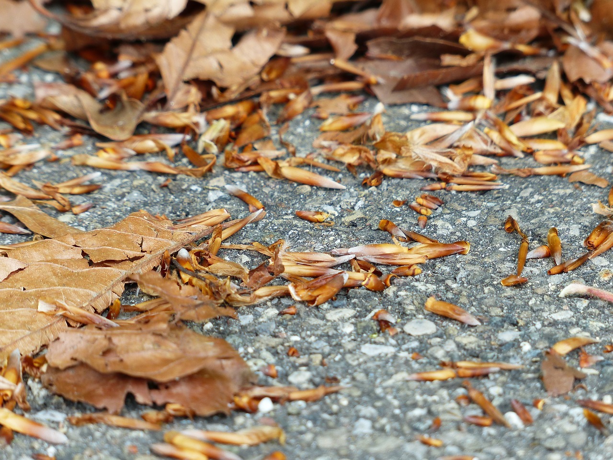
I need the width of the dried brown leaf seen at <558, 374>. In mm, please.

8 mm

